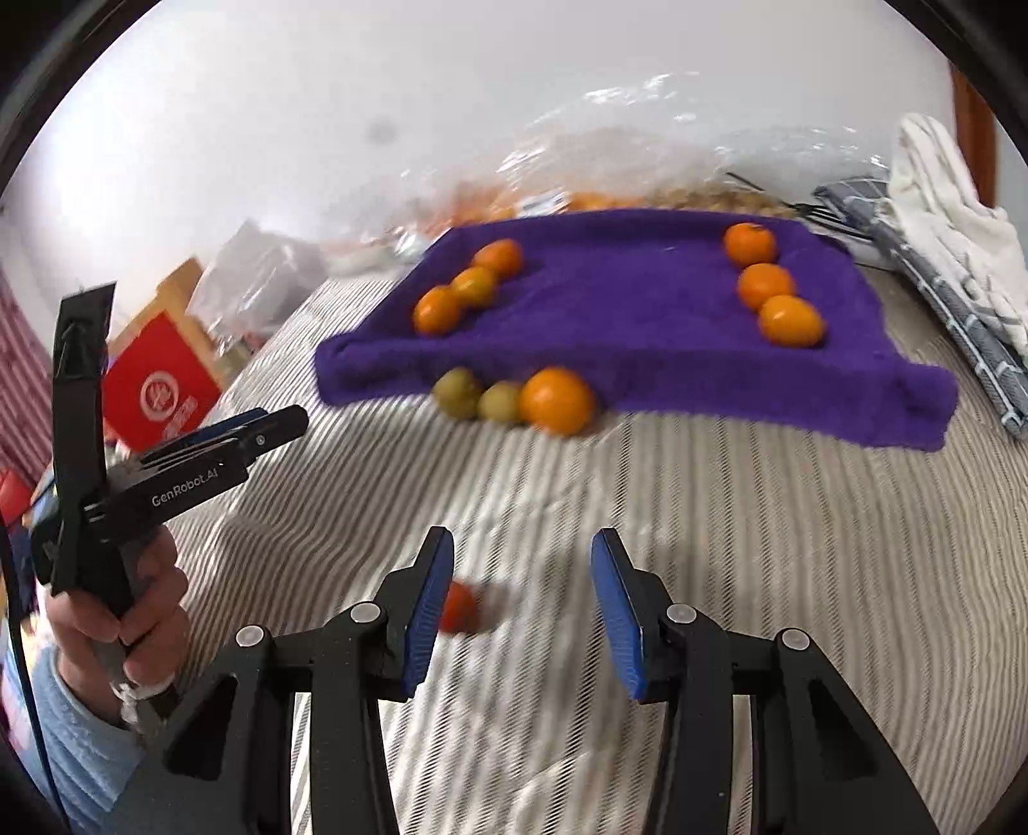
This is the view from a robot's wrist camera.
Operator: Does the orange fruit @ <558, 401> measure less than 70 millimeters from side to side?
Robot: yes
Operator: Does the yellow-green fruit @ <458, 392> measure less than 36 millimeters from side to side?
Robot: yes
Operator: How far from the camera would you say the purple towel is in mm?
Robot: 259 millimeters
